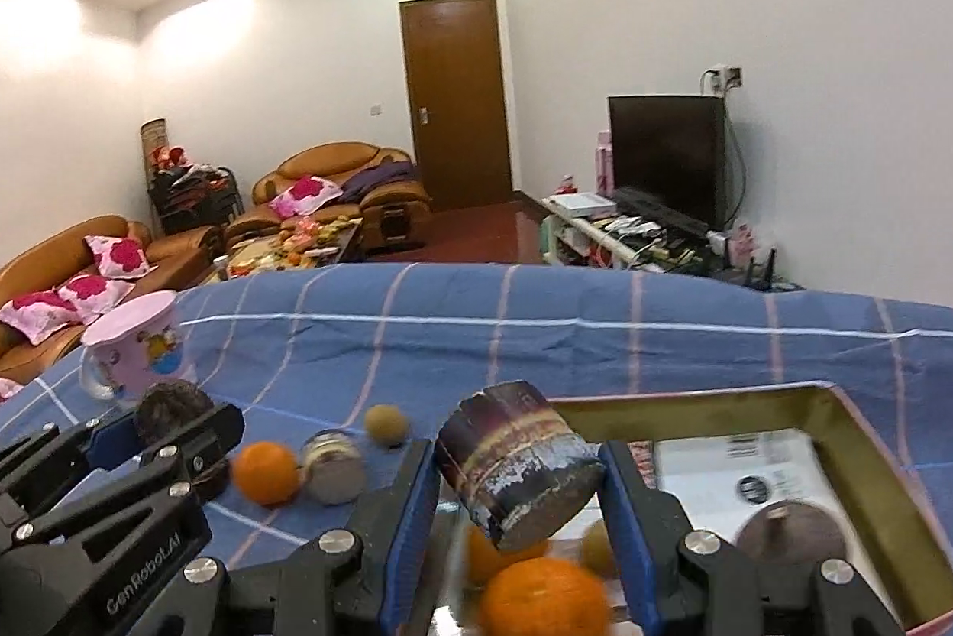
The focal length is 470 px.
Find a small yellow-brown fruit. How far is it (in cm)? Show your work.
Location: (386, 424)
Edges: (363, 427), (410, 427)
Size in pixels = 410 − 363 = 47 px
True size ≈ 2.8 cm
Distance = focal length × true size / size in pixels = 470 × 2.8 / 47 = 28.0 cm
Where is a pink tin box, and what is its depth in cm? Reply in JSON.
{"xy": [884, 470], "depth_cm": 15.3}
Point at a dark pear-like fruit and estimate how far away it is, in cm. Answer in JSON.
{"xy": [789, 531], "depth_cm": 13.4}
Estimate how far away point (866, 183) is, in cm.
91.6
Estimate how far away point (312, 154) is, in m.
3.51
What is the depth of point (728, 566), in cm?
6.7
